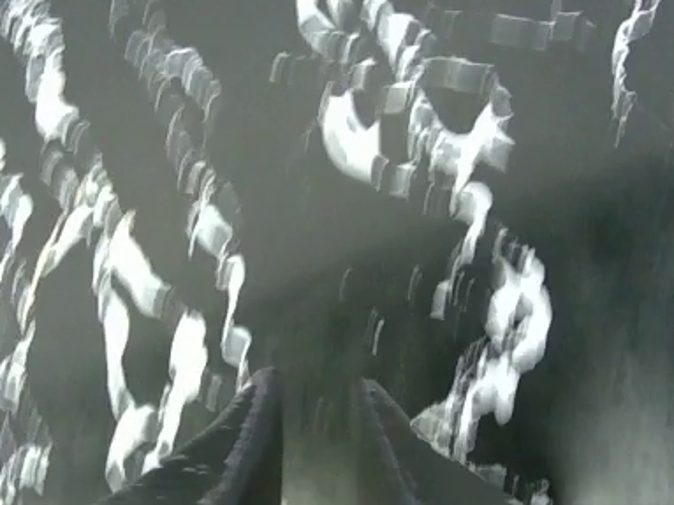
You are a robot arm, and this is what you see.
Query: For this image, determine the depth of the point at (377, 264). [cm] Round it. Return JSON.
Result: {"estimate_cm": 21}
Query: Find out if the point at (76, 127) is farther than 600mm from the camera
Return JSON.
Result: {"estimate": false}
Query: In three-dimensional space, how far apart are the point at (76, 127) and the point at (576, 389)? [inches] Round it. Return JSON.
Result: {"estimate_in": 7}
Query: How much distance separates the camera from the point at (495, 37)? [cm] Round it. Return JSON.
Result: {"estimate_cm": 21}
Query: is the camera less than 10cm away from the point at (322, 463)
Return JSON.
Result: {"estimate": false}
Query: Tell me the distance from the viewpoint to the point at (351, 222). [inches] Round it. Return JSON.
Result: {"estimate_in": 9}
